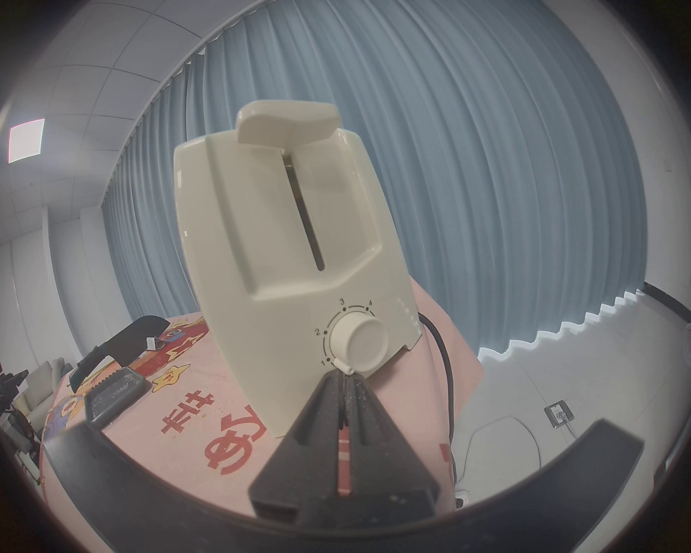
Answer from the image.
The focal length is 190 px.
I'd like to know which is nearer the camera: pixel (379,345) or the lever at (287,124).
The lever at (287,124)
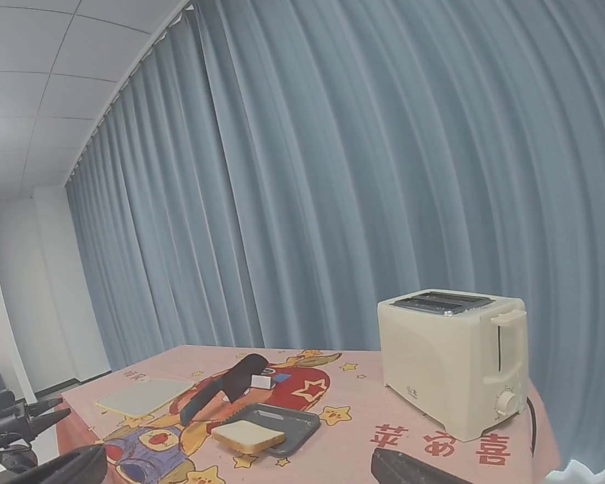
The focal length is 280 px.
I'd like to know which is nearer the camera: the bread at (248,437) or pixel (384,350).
The bread at (248,437)
